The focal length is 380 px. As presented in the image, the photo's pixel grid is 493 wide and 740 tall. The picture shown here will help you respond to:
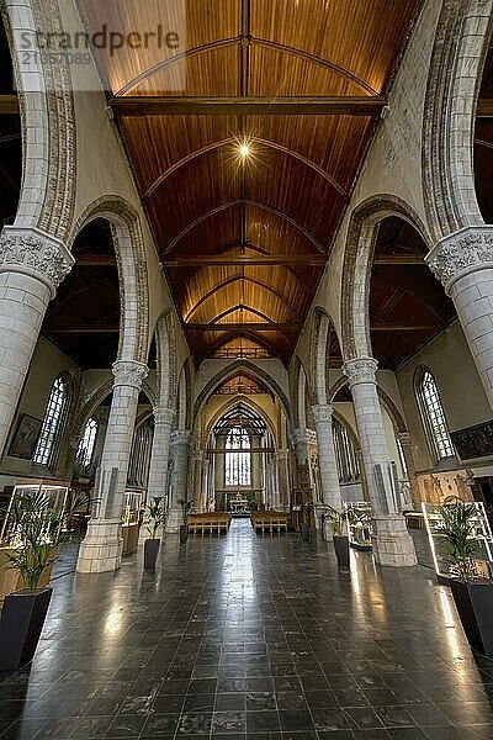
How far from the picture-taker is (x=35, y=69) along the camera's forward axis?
17.4 ft

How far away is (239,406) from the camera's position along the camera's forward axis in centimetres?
3250

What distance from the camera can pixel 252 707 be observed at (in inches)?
102

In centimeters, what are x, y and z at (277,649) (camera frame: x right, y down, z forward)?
(29, 261, 358)

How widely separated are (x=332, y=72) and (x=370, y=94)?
3.08 ft

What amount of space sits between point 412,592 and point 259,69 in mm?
10138

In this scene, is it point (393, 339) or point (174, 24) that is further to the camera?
point (393, 339)

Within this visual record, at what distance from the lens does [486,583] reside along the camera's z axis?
347 centimetres

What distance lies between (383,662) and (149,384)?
17416 millimetres

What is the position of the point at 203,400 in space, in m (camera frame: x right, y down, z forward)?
(-2.26, 1.60, 20.33)

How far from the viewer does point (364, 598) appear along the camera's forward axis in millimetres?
5305

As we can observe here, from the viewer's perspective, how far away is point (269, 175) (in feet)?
35.4

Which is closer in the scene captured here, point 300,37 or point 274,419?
point 300,37

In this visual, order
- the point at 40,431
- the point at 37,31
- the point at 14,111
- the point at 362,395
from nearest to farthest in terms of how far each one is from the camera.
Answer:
1. the point at 37,31
2. the point at 14,111
3. the point at 362,395
4. the point at 40,431

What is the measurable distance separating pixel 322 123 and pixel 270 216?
3931 millimetres

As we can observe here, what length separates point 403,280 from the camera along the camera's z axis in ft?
45.2

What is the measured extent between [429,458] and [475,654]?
15413 millimetres

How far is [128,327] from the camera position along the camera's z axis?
941cm

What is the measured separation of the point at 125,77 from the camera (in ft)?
24.5

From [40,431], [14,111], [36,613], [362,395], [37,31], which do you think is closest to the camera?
[36,613]

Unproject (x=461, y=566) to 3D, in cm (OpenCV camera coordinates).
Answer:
(214, 195, 380)

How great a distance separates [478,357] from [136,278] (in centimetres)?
753

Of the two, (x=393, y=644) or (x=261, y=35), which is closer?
(x=393, y=644)
